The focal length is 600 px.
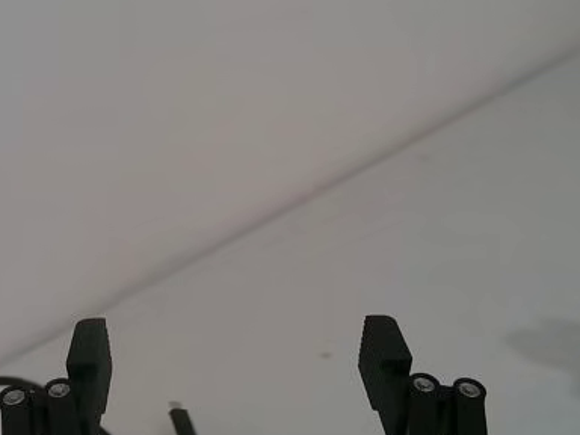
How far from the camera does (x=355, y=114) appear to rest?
2.116 feet

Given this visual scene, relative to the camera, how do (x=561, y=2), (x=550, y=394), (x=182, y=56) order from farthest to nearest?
1. (x=561, y=2)
2. (x=182, y=56)
3. (x=550, y=394)

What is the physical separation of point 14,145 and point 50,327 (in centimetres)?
15.5

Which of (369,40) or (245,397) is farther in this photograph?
(369,40)

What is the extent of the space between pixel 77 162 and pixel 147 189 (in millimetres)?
70

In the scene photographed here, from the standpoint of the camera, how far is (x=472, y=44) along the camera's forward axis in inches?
28.08

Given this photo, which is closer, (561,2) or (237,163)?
(237,163)

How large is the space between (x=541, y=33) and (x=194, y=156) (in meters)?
0.495

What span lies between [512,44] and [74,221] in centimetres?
56.3

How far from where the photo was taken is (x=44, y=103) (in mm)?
421

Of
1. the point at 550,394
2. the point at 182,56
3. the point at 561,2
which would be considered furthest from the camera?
the point at 561,2

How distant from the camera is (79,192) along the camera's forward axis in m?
0.459

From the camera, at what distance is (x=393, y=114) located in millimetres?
681

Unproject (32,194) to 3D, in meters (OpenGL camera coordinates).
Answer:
(-0.194, 0.018, -0.430)

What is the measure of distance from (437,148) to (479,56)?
0.136 metres

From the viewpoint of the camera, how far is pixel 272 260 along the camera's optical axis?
1.731ft

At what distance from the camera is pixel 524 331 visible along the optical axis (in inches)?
15.91

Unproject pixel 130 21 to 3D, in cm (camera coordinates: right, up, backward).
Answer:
(-12.2, 14.9, -45.3)

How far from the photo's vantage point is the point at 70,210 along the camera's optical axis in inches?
18.01

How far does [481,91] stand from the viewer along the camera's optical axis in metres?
0.758

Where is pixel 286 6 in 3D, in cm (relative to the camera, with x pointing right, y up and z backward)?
(-0.5, 18.5, -54.3)

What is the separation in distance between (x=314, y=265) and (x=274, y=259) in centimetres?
3.8

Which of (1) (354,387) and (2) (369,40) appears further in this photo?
(2) (369,40)
